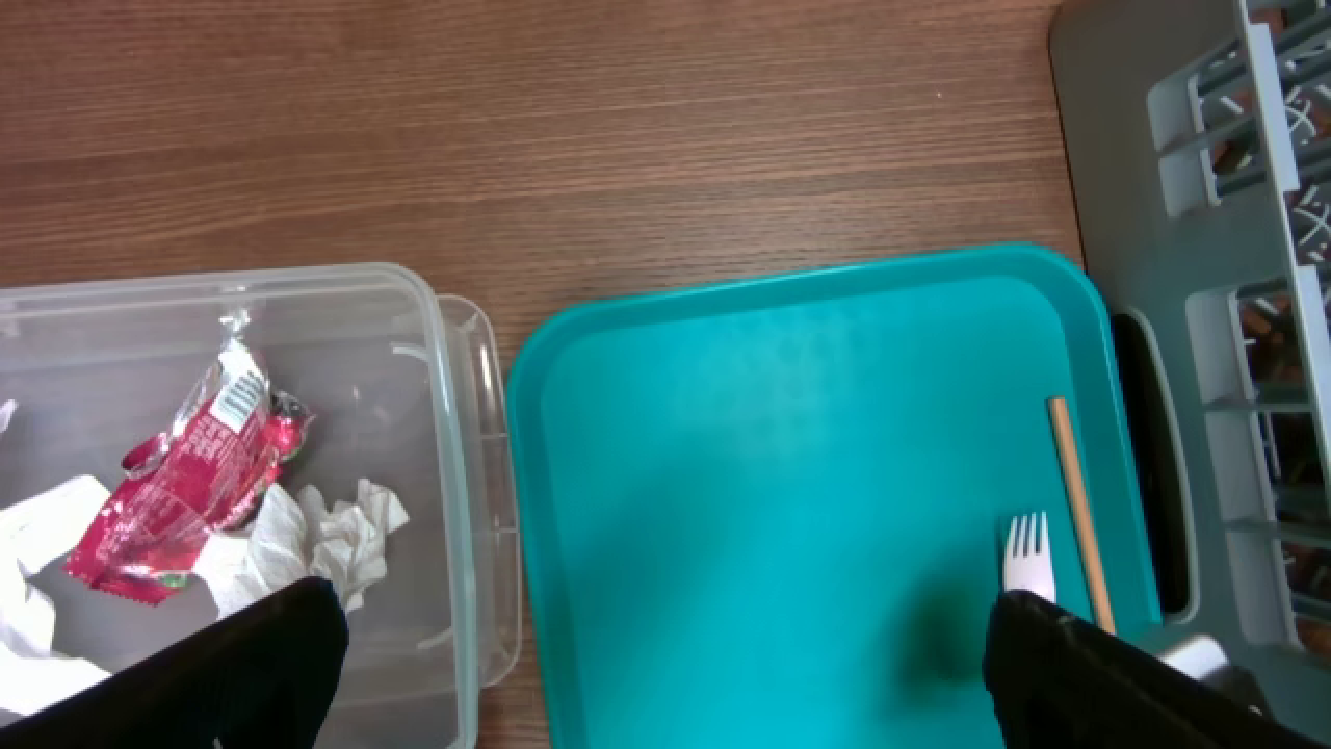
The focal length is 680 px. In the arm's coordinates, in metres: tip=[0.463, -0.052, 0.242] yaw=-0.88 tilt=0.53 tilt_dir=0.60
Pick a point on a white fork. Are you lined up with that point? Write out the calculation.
White fork: pixel (1028, 560)
Spot straight below the gripper: (638, 479)
Gap right in the image ≈ 0.196 m
Gap up in the image ≈ -0.040 m
Image right, in the arm's axes = (cos(yaw), sin(yaw)) = (cos(-0.88), sin(-0.88)) = (0.637, -0.771)
Image up, in the arm's axes = (-sin(yaw), cos(yaw)) = (0.771, 0.637)
Move = gap right * image right + gap up * image up = 0.196 * (0.637, -0.771) + (-0.040) * (0.771, 0.637) = (0.094, -0.177) m
Goal = tip + move = (0.463, -0.052) + (0.094, -0.177) = (0.557, -0.229) m
Distance to move = sqrt(0.094^2 + (-0.177)^2) = 0.200 m
Lined up (within 0.02 m)? 0.200 >= 0.02, so no
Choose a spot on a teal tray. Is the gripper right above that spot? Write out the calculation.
Teal tray: pixel (783, 435)
Spot straight below the gripper: (638, 479)
Gap right in the image ≈ 0.073 m
Gap up in the image ≈ 0.022 m
Image right, in the arm's axes = (cos(yaw), sin(yaw)) = (cos(-0.88), sin(-0.88)) = (0.637, -0.771)
Image up, in the arm's axes = (-sin(yaw), cos(yaw)) = (0.771, 0.637)
Move = gap right * image right + gap up * image up = 0.073 * (0.637, -0.771) + 0.022 * (0.771, 0.637) = (0.063, -0.042) m
Goal = tip + move = (0.463, -0.052) + (0.063, -0.042) = (0.526, -0.094) m
Distance to move = sqrt(0.063^2 + (-0.042)^2) = 0.076 m
Lined up (within 0.02 m)? 0.076 >= 0.02, so no
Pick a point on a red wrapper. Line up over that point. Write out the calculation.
Red wrapper: pixel (200, 471)
Spot straight below the gripper: (638, 479)
Gap right in the image ≈ -0.194 m
Gap up in the image ≈ 0.005 m
Image right, in the arm's axes = (cos(yaw), sin(yaw)) = (cos(-0.88), sin(-0.88)) = (0.637, -0.771)
Image up, in the arm's axes = (-sin(yaw), cos(yaw)) = (0.771, 0.637)
Move = gap right * image right + gap up * image up = -0.194 * (0.637, -0.771) + 0.005 * (0.771, 0.637) = (-0.120, 0.153) m
Goal = tip + move = (0.463, -0.052) + (-0.120, 0.153) = (0.343, 0.101) m
Distance to move = sqrt((-0.120)^2 + 0.153^2) = 0.194 m
Already lined up (within 0.02 m)? 0.194 >= 0.02, so no
